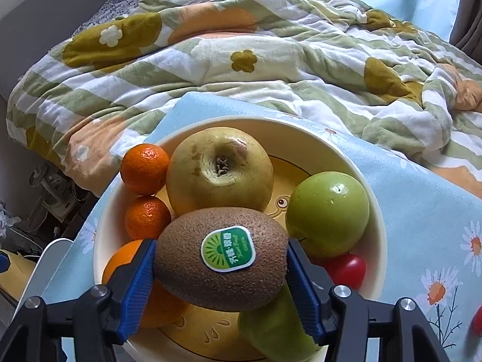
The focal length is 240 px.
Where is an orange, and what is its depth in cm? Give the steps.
Location: (144, 163)
Edge pixels: (139, 194), (148, 144)
Apparent span = √((148 - 139)² + (194 - 144)²) = 51 px
True span ≈ 3.6 cm
Depth = focal length · true span / apparent span = 240 · 3.6 / 51 = 16.9 cm
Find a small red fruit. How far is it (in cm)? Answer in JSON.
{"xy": [347, 270], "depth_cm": 11.9}
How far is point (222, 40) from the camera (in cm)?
55.6
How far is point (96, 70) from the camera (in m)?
0.62
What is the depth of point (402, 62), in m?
0.50
